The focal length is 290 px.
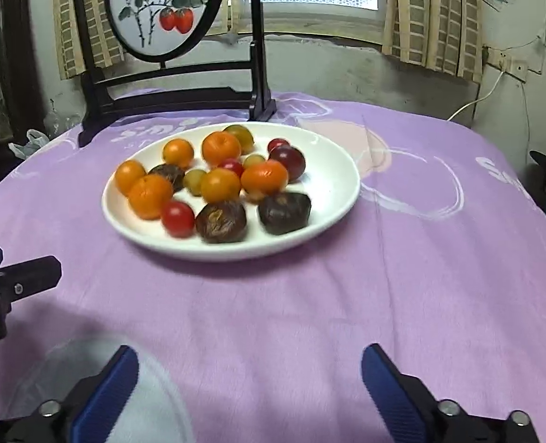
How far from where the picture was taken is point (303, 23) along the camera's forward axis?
2.776 feet

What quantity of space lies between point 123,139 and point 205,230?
1.064ft

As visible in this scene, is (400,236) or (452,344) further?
(400,236)

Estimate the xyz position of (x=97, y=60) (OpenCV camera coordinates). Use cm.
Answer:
(-69.2, -70.8, 91.0)

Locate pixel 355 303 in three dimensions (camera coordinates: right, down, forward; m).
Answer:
(0.059, 0.056, 0.194)

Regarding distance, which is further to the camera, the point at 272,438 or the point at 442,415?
the point at 272,438

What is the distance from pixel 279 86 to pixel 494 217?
3.025ft

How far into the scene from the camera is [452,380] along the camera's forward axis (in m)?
0.140

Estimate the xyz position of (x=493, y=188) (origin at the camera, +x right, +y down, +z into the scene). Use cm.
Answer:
(30.0, -5.8, 31.1)

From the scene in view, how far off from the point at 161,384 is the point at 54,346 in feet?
0.319

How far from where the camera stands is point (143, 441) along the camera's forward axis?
0.379ft

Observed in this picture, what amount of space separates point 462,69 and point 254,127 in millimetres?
754

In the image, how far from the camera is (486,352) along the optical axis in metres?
0.151

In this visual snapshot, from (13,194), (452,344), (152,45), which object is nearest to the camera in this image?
(452,344)

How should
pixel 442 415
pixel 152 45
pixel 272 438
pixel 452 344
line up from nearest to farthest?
pixel 442 415 → pixel 272 438 → pixel 452 344 → pixel 152 45

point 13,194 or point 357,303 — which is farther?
point 13,194

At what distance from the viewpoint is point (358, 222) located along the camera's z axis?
261 millimetres

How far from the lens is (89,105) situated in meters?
0.466

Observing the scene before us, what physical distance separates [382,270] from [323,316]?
0.219ft

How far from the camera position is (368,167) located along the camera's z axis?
0.332 meters

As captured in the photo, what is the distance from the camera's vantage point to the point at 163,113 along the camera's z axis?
507 mm

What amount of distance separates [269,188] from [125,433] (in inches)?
8.51

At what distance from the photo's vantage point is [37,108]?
111.2 cm
